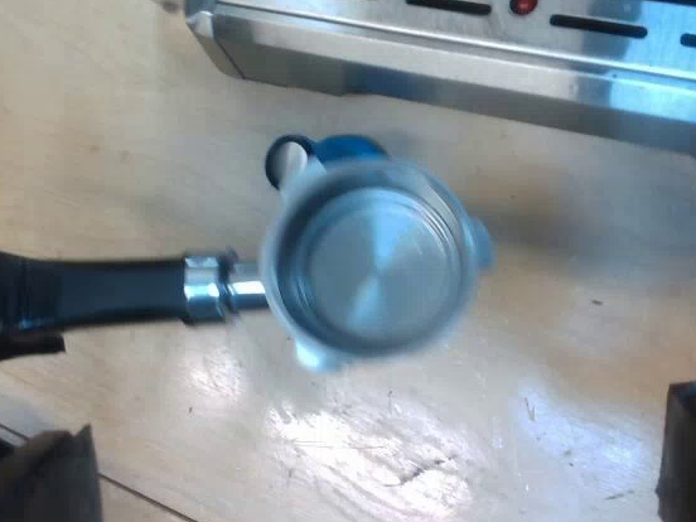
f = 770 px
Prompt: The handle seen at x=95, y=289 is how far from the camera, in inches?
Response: Approx. 10.4 inches

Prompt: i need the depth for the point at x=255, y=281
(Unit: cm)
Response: Approx. 26.4 centimetres

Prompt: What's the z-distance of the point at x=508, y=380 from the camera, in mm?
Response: Approx. 356 millimetres

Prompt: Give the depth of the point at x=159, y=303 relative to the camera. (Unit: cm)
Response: Approx. 26.3 centimetres

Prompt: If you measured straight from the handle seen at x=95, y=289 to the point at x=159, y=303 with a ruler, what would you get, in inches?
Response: Approx. 0.9 inches

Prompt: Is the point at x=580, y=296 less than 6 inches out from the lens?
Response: No

